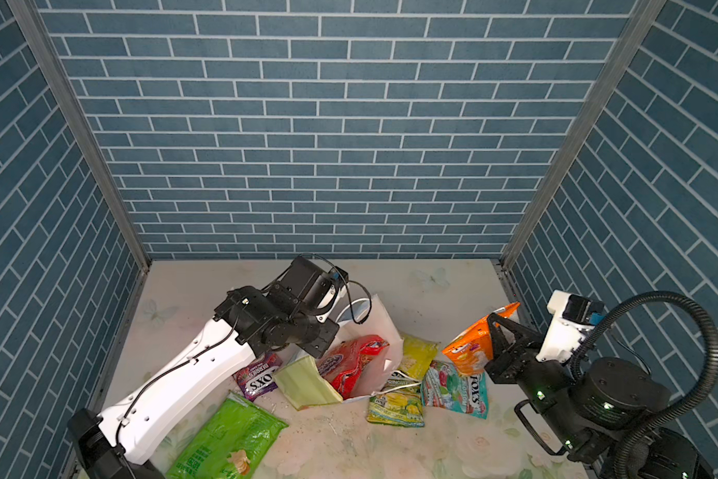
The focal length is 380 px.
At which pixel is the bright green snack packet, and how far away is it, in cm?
(220, 458), 80.4 cm
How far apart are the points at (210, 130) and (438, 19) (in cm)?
54.9
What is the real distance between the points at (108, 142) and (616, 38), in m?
1.16
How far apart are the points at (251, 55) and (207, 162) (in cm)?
29.1
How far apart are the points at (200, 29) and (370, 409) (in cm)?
90.1
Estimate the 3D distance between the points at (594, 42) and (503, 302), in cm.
65.7
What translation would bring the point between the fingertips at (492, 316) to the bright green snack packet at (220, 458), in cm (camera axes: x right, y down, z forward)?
-46.4, 31.3, 23.2
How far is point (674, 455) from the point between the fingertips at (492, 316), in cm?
24.7
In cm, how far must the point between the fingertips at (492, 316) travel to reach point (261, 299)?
34.6
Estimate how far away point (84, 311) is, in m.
0.95
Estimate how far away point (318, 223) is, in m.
1.16
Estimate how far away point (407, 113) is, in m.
0.91
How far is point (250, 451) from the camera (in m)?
0.81
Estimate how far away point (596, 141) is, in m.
0.89
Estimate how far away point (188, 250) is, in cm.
124.8
